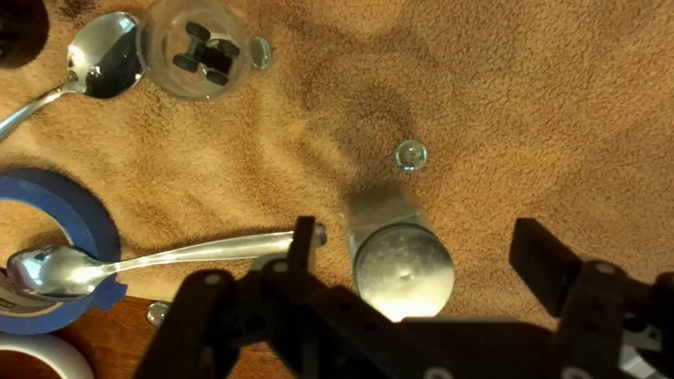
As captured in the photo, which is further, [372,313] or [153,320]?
[153,320]

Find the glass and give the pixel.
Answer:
(159, 56)

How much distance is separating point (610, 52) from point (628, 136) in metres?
0.057

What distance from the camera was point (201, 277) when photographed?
10.8 cm

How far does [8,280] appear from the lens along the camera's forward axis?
27.3 cm

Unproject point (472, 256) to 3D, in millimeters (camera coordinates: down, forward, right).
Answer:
(46, 273, 94)

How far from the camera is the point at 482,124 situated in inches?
9.96

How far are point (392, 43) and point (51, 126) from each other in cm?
22.5

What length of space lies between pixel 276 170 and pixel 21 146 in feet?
0.544

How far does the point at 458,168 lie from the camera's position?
26.0 cm

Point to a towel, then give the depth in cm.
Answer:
[527, 106], 25.3 cm

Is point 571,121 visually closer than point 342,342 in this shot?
No

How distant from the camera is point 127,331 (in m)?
0.287

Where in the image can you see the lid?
(406,273)

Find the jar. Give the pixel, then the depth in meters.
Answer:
[381, 206], 0.208 meters

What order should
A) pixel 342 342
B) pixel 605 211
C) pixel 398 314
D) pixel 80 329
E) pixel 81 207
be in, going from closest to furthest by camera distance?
pixel 342 342
pixel 398 314
pixel 81 207
pixel 605 211
pixel 80 329

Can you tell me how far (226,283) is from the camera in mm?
106

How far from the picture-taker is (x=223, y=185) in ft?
0.844

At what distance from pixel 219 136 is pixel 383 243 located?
0.143m

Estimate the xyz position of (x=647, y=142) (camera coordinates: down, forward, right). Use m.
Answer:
(-0.032, 0.257, 0.205)

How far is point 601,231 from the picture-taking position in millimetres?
270
